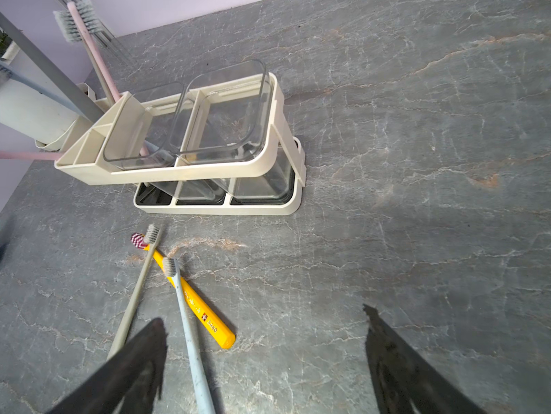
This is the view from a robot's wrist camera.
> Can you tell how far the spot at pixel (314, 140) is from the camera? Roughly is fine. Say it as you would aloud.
eleven inches
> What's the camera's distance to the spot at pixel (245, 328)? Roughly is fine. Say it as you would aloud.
nine inches
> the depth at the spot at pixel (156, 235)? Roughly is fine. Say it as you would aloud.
eleven inches
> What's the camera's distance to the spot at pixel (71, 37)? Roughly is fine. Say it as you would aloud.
seven inches
